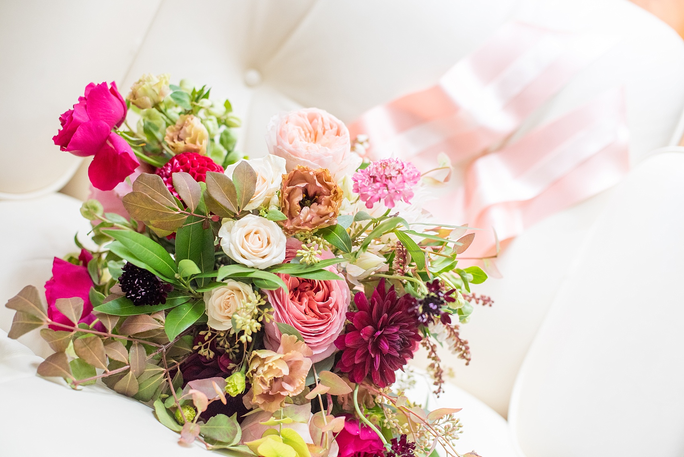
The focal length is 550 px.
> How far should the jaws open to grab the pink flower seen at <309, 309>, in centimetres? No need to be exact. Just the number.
7
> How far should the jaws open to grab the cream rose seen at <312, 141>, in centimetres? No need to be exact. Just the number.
8
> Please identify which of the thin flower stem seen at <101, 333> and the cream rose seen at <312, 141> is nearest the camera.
thin flower stem
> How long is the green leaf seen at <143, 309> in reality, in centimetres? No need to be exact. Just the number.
7
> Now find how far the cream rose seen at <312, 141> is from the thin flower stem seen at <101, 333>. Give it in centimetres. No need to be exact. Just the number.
23
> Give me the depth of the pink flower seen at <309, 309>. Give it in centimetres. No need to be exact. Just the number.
43
